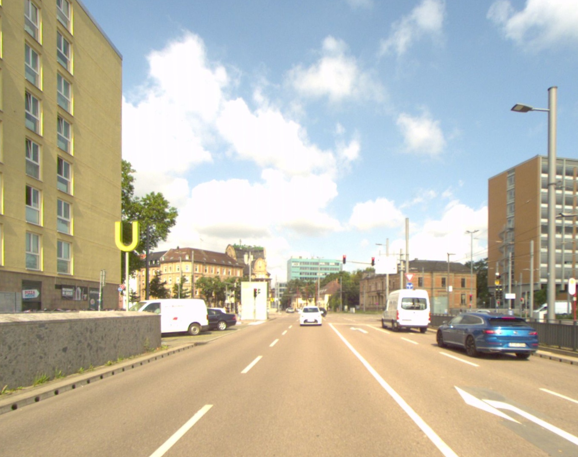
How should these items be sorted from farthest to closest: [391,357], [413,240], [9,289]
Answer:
[413,240] → [9,289] → [391,357]

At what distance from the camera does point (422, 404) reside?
6049mm

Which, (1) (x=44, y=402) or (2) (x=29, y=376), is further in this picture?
(2) (x=29, y=376)

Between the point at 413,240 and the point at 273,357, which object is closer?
the point at 273,357

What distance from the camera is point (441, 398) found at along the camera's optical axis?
6.49 m

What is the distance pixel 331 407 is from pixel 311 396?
0.82 metres

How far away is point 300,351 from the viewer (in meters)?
13.6

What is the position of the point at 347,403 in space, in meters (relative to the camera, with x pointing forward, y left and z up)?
(6.24, -1.02, -3.02)

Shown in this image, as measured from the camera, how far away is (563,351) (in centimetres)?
818

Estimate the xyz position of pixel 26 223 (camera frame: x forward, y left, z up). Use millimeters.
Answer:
(23566, 14815, 55)

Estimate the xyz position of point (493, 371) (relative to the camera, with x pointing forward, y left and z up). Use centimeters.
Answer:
(940, -543, -373)

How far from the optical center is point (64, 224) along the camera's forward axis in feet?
90.0

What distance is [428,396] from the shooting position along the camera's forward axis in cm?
666

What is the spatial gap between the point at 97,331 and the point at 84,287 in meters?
21.6

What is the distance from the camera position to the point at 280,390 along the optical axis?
7302 mm

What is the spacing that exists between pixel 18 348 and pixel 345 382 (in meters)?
6.27

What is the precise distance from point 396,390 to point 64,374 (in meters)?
6.96

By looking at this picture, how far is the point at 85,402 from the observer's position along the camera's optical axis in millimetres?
6847

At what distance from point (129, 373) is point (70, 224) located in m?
21.3

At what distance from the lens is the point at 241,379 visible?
8.52 meters

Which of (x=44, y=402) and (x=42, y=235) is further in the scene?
(x=42, y=235)

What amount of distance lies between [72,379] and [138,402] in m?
2.54

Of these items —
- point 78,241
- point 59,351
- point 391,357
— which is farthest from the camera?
point 78,241
